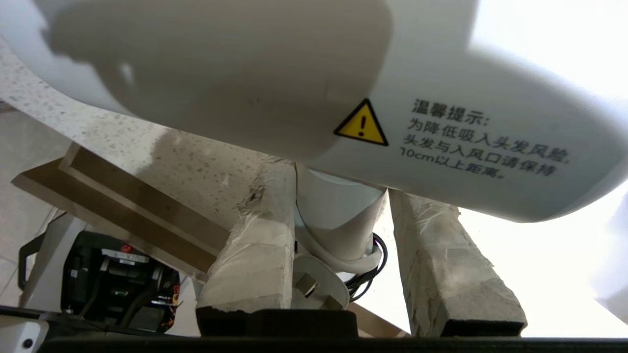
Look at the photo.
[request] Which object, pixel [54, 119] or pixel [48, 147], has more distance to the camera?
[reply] Pixel [48, 147]
